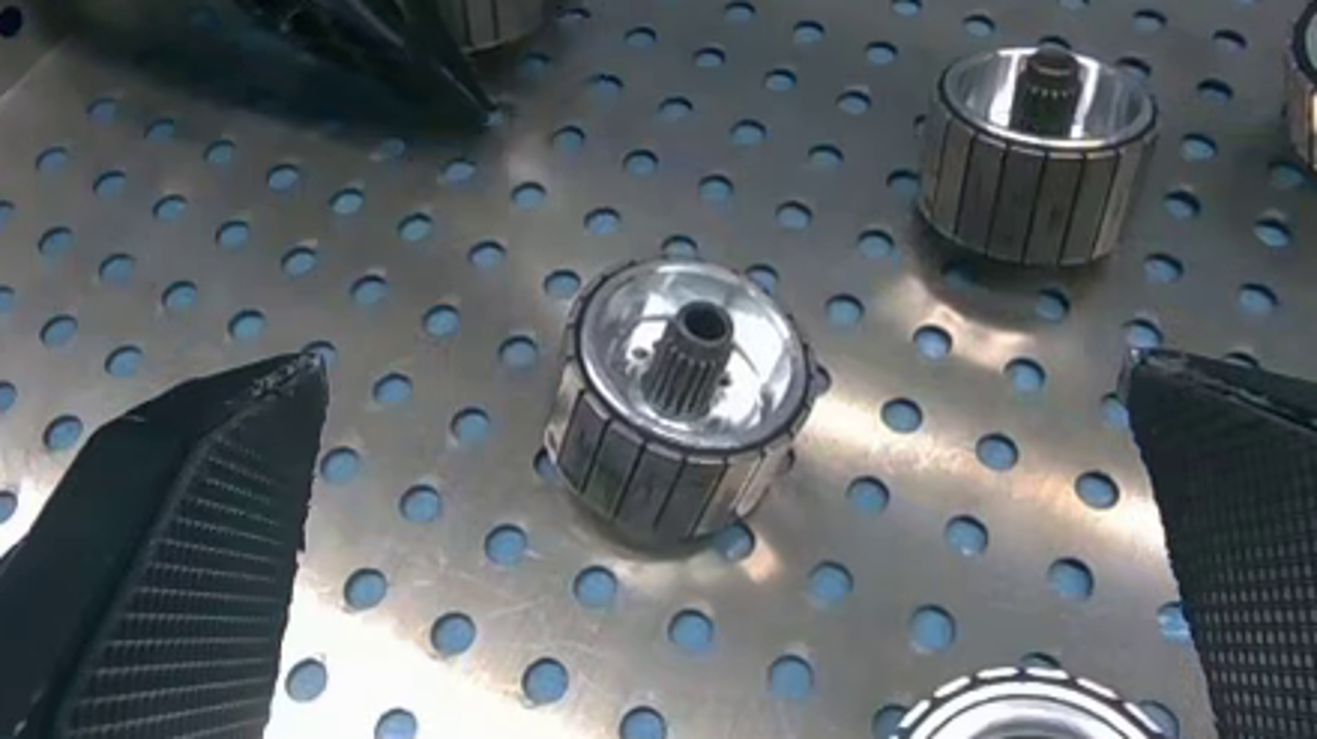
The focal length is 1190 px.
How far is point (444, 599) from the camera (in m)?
0.19
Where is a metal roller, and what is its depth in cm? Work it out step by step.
Pixel: (1040, 136)
Edge pixels: (997, 259), (1067, 49)
Size in the image = √((1067 - 997)² + (259 - 49)²) = 221 px
Real size ≈ 3.8 cm
Distance = focal length × real size / size in the image = 1190 × 3.8 / 221 = 20.5 cm
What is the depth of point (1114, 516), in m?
0.19
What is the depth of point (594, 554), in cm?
19.1
